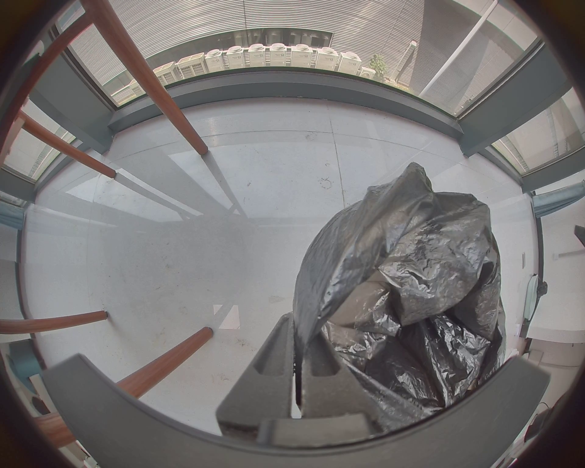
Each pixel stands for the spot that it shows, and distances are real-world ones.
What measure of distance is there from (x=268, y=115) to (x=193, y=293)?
0.469 metres

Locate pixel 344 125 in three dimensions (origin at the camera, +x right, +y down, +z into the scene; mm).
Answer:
(144, -302, 372)

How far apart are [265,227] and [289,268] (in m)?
0.096

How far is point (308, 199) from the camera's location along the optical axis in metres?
0.334

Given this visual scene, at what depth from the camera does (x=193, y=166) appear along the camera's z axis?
324 mm

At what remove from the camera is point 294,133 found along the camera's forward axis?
355mm

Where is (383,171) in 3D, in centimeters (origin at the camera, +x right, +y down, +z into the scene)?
(23.6, -16.3, 36.1)

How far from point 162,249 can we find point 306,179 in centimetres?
36.3

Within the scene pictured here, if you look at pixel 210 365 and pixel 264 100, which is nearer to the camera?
pixel 210 365

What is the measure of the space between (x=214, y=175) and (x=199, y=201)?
0.067 meters

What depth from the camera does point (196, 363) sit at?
26.5 centimetres

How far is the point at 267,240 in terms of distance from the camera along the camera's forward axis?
31.6 centimetres

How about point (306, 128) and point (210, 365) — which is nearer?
point (210, 365)

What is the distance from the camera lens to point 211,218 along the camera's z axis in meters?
0.313

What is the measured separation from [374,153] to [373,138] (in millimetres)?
56

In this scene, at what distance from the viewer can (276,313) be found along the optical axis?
298 millimetres

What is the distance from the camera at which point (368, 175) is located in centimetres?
35.5

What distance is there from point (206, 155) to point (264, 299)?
353mm

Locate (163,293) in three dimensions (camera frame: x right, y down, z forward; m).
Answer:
(-0.289, 0.134, 0.282)

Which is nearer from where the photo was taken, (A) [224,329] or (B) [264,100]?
(A) [224,329]

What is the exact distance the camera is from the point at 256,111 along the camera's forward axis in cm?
35.7
